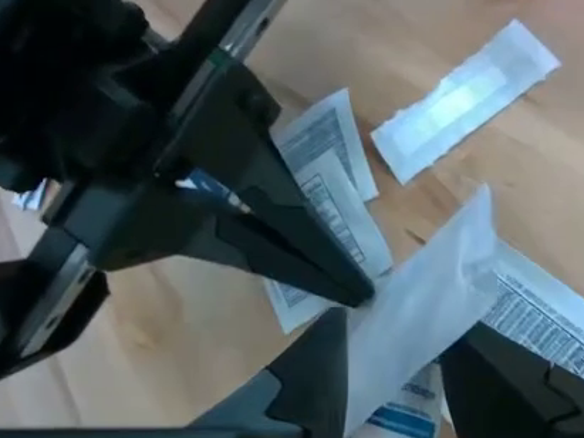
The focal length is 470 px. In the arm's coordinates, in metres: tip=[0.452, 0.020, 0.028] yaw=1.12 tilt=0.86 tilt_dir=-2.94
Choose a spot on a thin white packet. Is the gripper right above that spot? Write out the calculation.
Thin white packet: at (435, 297)
Where the gripper would land: (458, 344)
Error right in the picture ≈ -0.003 m
Error up in the picture ≈ 0.014 m
Picture right, in the arm's axes = (cos(yaw), sin(yaw)) = (cos(1.12), sin(1.12)) = (0.436, 0.900)
Picture up, in the arm's axes = (-sin(yaw), cos(yaw)) = (-0.900, 0.436)
Move = error right × picture right + error up × picture up = -0.003 × (0.436, 0.900) + 0.014 × (-0.900, 0.436) = (-0.014, 0.003) m
New position = tip + move = (0.452, 0.020) + (-0.014, 0.003) = (0.438, 0.023) m
Distance to move = √((-0.014)² + 0.003²) = 0.014 m
Lined up (within 0.02 m)? 0.014 < 0.02, so yes
